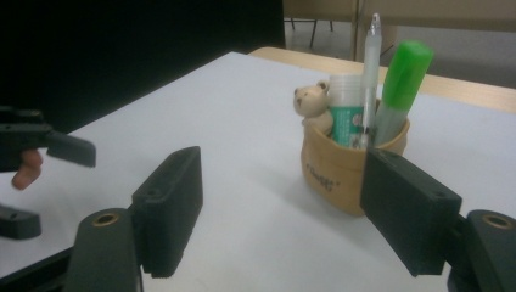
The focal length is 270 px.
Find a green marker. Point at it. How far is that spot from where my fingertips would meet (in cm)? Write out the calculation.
Where the fingertips would meet: at (278, 166), depth ≈ 11.2 cm
Green marker: at (410, 61), depth ≈ 16.3 cm
Forward = object depth - fingertip depth = 16.3 - 11.2 = 5.1 cm
Right of the fingertips ≈ 8.7 cm
Down from the fingertips ≈ -6.2 cm
Straight-line distance = √(forward² + right² + down²) = √(5.1² + 8.7² + (-6.2)²) = 11.8 cm
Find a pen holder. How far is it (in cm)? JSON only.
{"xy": [332, 162], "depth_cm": 19.7}
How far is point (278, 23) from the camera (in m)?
1.270
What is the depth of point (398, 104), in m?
0.181
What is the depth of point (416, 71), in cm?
16.5
